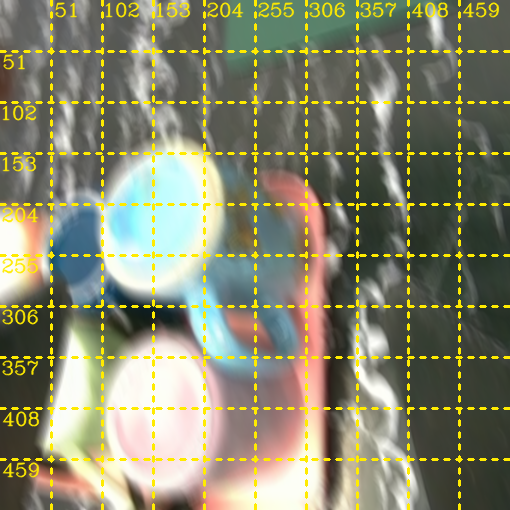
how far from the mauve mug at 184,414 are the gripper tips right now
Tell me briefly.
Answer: Measured from the fingertips, the mauve mug at 184,414 is 5.9 inches away.
